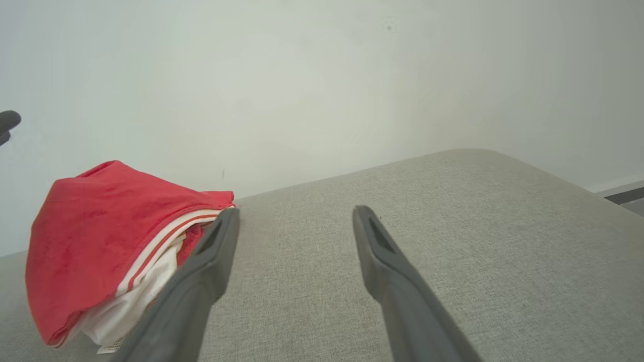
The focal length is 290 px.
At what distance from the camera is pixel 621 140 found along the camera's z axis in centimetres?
67.2

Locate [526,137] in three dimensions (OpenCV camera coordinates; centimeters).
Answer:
(45.4, -9.5, 64.8)

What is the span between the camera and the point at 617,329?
0.565ft

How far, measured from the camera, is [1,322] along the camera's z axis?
0.844ft

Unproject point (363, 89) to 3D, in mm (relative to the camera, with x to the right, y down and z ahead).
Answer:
(82, -180, 579)

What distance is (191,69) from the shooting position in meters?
0.531

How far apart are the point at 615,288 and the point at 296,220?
289 mm

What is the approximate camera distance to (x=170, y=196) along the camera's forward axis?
0.279 metres

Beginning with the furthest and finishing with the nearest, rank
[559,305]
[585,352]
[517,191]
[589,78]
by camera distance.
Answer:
1. [589,78]
2. [517,191]
3. [559,305]
4. [585,352]

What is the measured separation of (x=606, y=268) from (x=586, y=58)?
0.585 meters

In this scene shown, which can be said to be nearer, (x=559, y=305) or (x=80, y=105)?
(x=559, y=305)

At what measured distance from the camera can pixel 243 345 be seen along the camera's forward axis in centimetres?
20.2

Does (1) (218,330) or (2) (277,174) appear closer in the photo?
(1) (218,330)

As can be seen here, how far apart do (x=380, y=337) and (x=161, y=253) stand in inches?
7.72

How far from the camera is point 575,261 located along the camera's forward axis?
8.97 inches

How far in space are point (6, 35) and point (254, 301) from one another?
670 mm

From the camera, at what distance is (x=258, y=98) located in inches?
22.15

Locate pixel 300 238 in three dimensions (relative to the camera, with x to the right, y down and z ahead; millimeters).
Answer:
(-23, 64, 310)

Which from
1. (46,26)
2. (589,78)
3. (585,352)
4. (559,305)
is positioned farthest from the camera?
(589,78)

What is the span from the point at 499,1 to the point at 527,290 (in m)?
0.558

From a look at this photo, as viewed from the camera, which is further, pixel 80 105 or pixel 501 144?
pixel 501 144

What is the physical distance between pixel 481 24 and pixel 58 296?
0.726 m

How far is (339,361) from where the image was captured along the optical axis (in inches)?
7.13
